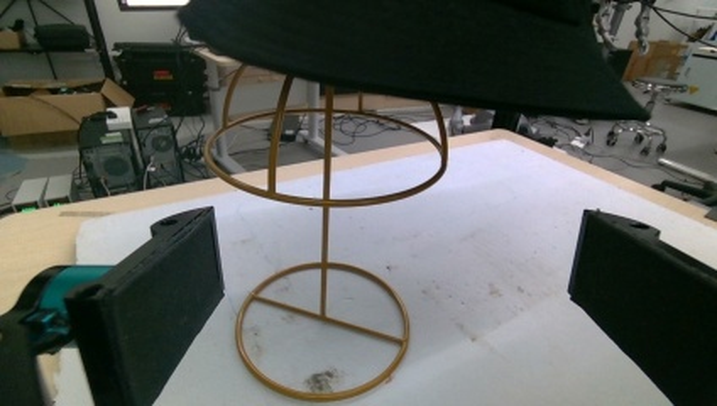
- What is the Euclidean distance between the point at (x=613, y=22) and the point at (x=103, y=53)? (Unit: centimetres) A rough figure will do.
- Roughly 400 cm.
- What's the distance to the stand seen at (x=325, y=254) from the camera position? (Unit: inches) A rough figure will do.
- Roughly 12 in.
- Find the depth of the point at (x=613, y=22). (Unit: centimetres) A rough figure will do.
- Roughly 308 cm.
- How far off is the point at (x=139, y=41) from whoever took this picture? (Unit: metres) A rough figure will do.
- Roughly 2.79 m.
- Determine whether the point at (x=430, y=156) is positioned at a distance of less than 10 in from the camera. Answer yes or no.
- No.
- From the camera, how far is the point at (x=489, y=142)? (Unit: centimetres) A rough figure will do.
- Roughly 79 cm.
